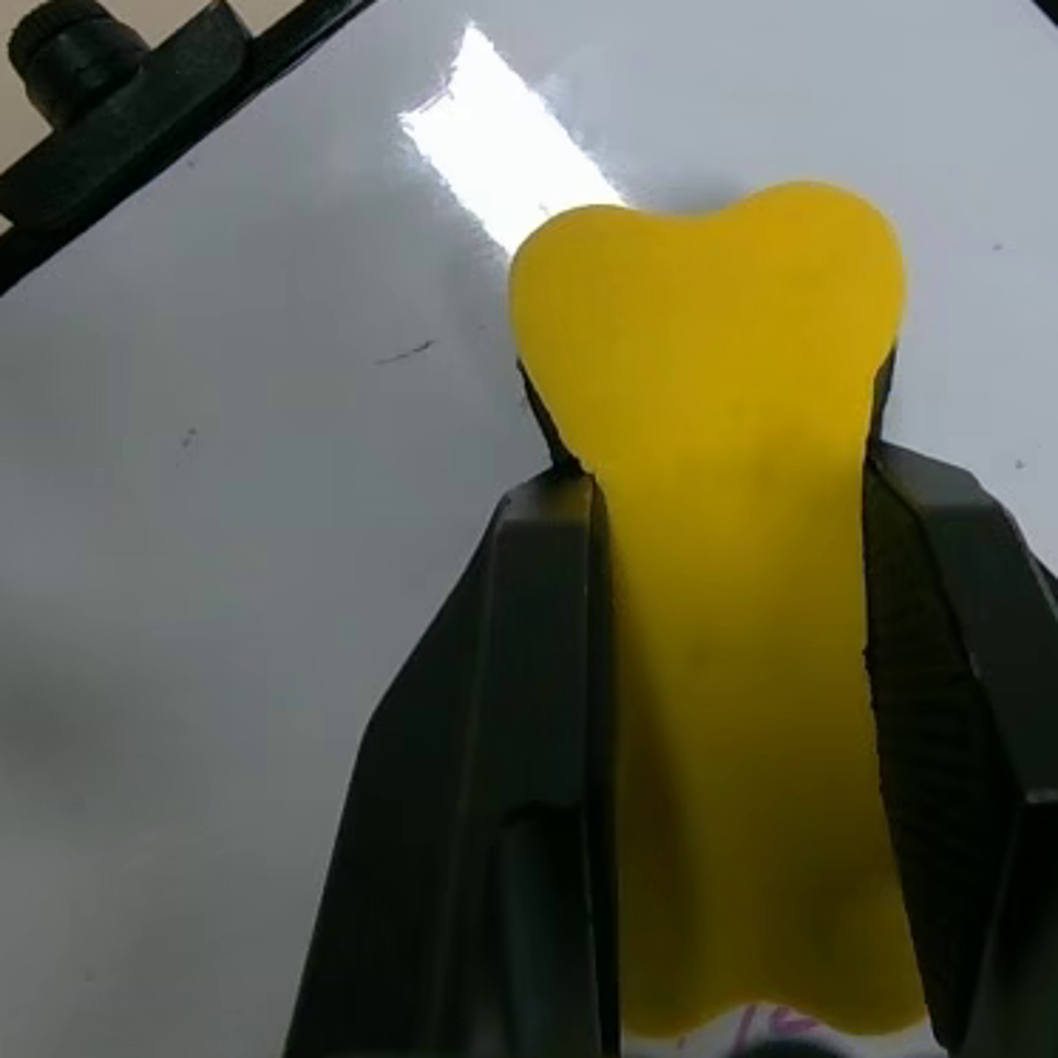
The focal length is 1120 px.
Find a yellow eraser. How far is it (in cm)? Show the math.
Pixel: (716, 449)
Opposite edges: (705, 214), (730, 1013)
Size in the image = √((730 − 705)² + (1013 − 214)²) = 799 px
Physical size ≈ 6.6 cm
Depth = focal length × physical size / size in the image = 1120 × 6.6 / 799 = 9.3 cm
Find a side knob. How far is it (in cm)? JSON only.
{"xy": [78, 55], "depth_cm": 10.1}
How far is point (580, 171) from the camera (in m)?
0.113
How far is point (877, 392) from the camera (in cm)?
9.9
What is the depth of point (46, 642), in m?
0.103
